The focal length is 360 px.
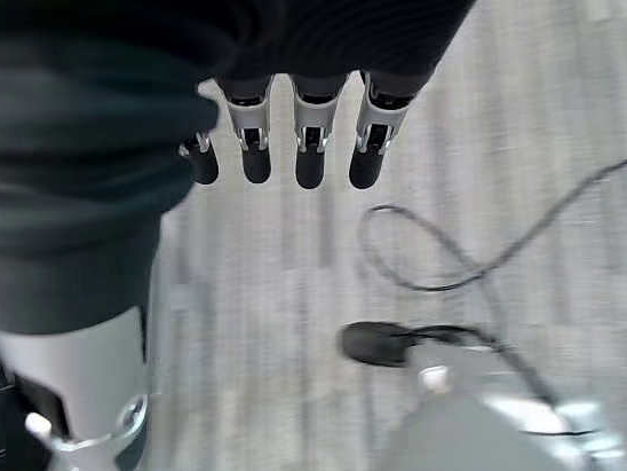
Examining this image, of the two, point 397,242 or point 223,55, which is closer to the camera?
point 223,55

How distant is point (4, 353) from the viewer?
60 mm

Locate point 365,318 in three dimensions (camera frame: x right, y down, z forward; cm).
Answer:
(8.3, 13.3, 58.1)

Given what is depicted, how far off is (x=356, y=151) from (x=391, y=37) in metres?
0.093

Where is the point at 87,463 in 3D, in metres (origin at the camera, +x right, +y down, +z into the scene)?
(-0.055, 0.055, 0.079)

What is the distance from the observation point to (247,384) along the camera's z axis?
0.590 m

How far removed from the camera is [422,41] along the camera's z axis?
0.262ft

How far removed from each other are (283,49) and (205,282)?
0.607m

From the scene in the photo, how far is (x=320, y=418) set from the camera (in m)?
0.561

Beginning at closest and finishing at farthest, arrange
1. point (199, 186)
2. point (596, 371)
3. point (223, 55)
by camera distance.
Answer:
point (223, 55), point (596, 371), point (199, 186)

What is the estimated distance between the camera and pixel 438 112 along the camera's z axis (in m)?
0.630

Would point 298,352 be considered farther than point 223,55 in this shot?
Yes

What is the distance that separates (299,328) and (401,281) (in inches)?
7.17

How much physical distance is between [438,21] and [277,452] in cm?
63.1

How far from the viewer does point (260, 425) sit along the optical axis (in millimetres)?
574

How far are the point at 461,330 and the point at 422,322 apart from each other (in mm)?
55

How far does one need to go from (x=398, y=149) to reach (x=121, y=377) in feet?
1.993

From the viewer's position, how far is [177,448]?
580 mm

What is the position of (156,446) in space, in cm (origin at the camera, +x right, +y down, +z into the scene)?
(-25.6, 34.3, 54.5)

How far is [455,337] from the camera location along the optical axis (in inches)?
21.59

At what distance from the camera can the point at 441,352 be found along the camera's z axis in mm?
489

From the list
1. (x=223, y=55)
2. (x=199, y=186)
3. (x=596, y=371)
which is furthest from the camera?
(x=199, y=186)
